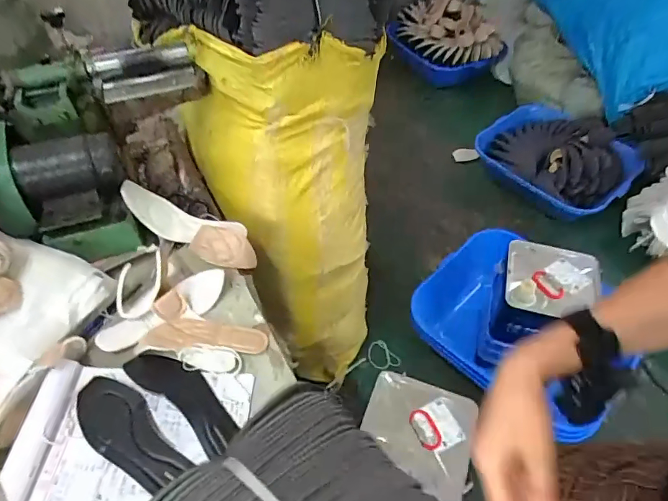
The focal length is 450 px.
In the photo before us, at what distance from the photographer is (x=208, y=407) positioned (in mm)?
666

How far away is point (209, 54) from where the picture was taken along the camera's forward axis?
2.784 ft

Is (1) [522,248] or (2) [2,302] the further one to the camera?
(1) [522,248]

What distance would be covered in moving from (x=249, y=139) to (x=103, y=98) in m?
0.284

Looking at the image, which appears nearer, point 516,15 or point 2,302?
point 2,302

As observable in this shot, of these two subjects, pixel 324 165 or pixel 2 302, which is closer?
pixel 2 302

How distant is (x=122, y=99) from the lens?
0.871 metres

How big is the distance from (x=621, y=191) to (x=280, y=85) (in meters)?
1.486

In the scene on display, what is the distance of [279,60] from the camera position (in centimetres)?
75.3

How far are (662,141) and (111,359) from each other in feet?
6.272

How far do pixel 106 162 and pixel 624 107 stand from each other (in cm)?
188.4

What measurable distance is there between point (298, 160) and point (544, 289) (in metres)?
0.705

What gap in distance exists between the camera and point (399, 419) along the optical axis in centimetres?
100.9

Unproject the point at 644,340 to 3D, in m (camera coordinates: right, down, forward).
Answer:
(0.265, 0.077, 0.388)

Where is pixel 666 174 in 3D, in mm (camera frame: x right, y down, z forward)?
(1246, -285, 1703)

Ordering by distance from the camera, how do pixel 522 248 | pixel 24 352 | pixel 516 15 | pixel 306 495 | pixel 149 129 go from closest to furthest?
pixel 306 495 < pixel 24 352 < pixel 149 129 < pixel 522 248 < pixel 516 15

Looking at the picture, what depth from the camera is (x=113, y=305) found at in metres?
0.779

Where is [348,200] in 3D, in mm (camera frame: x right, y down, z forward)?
(33, -112, 1018)

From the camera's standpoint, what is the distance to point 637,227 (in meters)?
1.695

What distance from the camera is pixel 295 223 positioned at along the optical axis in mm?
913

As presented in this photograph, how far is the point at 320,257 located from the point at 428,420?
430 mm

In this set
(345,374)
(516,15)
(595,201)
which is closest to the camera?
(345,374)

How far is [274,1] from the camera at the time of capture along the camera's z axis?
706mm
